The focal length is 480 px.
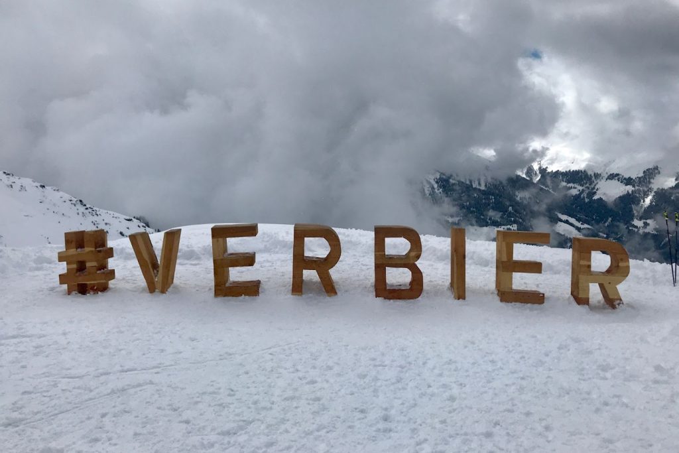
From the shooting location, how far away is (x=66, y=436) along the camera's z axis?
596 centimetres

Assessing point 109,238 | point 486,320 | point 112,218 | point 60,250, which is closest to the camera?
point 486,320

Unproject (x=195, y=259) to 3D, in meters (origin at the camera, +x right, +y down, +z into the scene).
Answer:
(-4.73, 1.09, 15.75)

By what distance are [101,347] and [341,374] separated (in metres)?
4.29

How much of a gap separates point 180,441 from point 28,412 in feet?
7.56

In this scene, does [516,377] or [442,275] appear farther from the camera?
[442,275]

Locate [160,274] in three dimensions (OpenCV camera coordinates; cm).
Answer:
(-444, 118, 1184)

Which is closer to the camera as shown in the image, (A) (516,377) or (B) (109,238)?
(A) (516,377)

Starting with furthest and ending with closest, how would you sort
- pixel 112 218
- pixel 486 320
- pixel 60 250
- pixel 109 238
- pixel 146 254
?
pixel 112 218
pixel 109 238
pixel 60 250
pixel 146 254
pixel 486 320

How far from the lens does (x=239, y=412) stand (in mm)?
6492

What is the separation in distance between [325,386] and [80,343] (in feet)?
15.2

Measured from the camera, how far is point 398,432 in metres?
6.14

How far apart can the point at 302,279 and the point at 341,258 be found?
410 centimetres

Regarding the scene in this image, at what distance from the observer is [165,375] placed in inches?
293

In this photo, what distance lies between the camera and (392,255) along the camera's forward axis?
38.4 feet

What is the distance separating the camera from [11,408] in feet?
21.4

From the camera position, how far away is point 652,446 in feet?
19.2

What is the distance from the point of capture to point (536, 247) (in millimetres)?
17172

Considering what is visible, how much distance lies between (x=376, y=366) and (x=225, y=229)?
571 centimetres

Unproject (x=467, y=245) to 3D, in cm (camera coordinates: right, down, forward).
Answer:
(440, 64, 1648)

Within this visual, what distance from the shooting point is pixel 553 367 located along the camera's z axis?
25.4 ft

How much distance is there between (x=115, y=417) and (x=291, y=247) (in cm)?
1052
